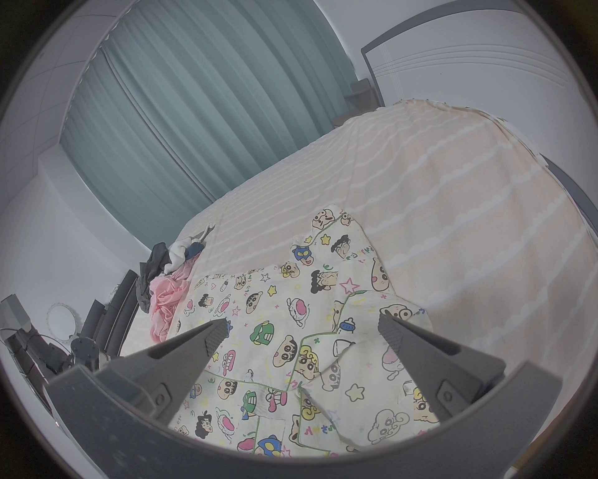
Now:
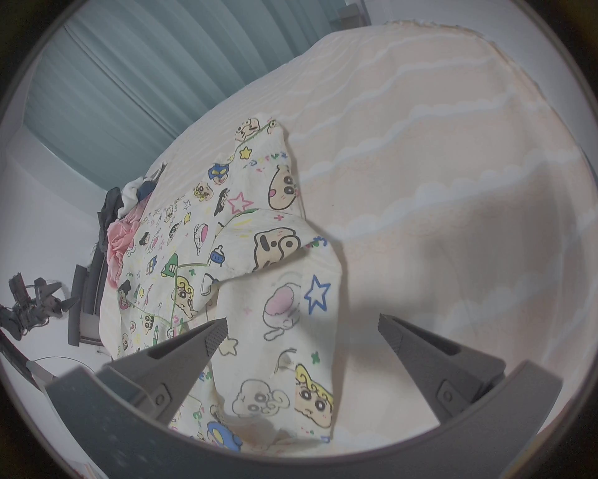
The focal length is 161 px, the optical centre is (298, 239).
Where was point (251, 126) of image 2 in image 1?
[327, 216]
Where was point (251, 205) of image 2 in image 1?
[359, 288]
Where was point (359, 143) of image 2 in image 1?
[423, 242]
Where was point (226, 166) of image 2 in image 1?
[306, 248]
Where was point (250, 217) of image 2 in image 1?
[363, 297]
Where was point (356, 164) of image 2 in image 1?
[425, 258]
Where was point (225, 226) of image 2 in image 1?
[345, 303]
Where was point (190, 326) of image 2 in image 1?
[305, 387]
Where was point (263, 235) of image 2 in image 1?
[385, 309]
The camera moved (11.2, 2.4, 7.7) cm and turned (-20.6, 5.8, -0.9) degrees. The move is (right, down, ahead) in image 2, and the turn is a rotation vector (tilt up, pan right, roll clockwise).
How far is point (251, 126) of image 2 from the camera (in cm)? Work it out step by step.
Match in image 1: (327, 216)
Lens distortion: too large to triangulate
Depth ≈ 23.7 cm
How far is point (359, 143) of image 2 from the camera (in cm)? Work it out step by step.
Match in image 1: (423, 242)
Lens distortion: too large to triangulate
Depth ≈ 14.1 cm
